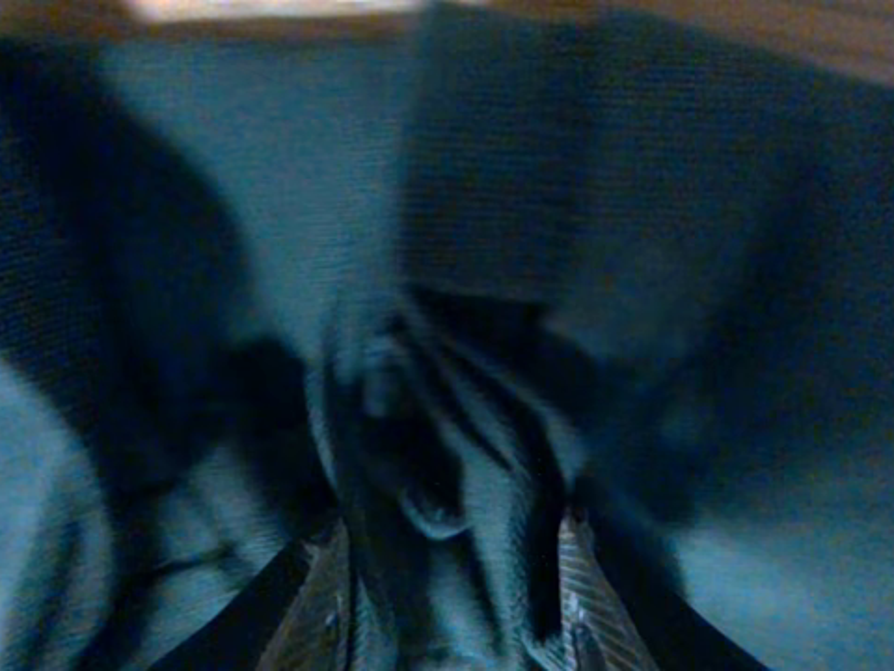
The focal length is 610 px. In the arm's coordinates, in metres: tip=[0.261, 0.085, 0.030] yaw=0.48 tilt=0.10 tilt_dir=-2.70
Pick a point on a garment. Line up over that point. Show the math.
Garment: pixel (682, 245)
Spot straight below the gripper: (458, 492)
Gap right in the picture: about 0.036 m
Gap up in the picture: about 0.042 m
Picture right, in the arm's axes = (cos(yaw), sin(yaw)) = (cos(0.48), sin(0.48)) = (0.887, 0.462)
Picture up, in the arm's axes = (-sin(yaw), cos(yaw)) = (-0.462, 0.887)
Move = gap right * picture right + gap up * picture up = 0.036 * (0.887, 0.462) + 0.042 * (-0.462, 0.887) = (0.013, 0.054) m
Target = tip + move = (0.261, 0.085) + (0.013, 0.054) = (0.274, 0.139) m
Distance to move = sqrt(0.013^2 + 0.054^2) = 0.056 m
Already lined up (within 0.02 m)? 0.056 >= 0.02, so no
